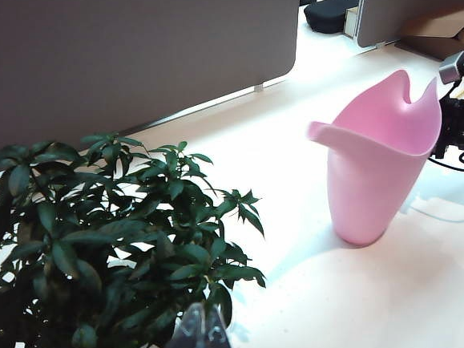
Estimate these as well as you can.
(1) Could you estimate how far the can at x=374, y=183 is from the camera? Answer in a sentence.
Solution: The depth of the can at x=374, y=183 is 43.3 centimetres.
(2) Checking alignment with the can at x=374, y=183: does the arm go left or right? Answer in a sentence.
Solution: To bring the tool in line with the can at x=374, y=183, nudge it right.
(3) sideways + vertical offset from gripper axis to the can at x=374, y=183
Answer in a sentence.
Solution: The in-plane displacement from the gripper axis to the can at x=374, y=183 amounts to 16.5 centimetres right and 13.9 centimetres down.
